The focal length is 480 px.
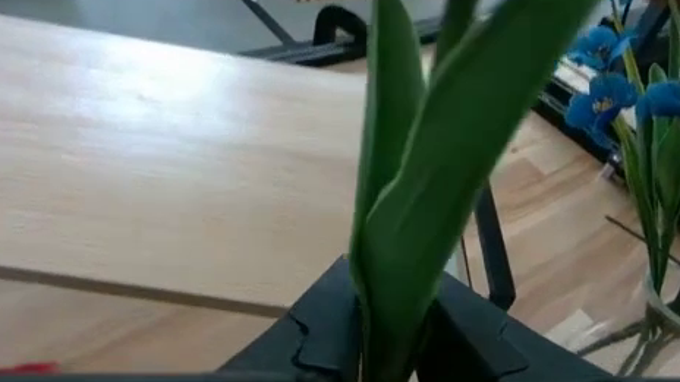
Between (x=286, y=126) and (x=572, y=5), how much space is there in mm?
242

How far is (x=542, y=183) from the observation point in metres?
0.520

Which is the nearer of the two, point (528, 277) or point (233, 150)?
point (233, 150)

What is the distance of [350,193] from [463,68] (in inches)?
7.77

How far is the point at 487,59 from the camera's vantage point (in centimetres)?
6.4

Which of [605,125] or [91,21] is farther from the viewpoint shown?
[91,21]

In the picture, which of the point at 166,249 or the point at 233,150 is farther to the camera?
the point at 233,150

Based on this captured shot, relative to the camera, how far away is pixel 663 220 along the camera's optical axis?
9.16 inches

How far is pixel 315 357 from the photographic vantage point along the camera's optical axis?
0.062m

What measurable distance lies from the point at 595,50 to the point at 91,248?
0.242m

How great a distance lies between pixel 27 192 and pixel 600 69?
10.70 inches

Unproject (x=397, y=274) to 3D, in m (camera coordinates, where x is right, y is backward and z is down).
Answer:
(0.009, -0.077, 0.014)

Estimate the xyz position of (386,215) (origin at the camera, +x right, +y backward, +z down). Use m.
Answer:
(0.007, -0.074, 0.004)

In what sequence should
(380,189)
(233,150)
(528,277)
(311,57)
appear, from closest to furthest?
(380,189), (233,150), (528,277), (311,57)

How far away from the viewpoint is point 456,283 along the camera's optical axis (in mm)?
90

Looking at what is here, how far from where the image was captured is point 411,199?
7.2 centimetres

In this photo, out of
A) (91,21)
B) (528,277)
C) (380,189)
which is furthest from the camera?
(91,21)

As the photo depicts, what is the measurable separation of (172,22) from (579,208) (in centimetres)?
215.9

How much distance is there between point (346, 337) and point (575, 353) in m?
0.031

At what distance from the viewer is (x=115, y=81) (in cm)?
29.8

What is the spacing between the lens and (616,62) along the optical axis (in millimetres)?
209

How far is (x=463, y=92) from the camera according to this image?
66mm

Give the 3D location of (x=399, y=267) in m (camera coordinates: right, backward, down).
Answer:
(0.010, -0.076, 0.012)
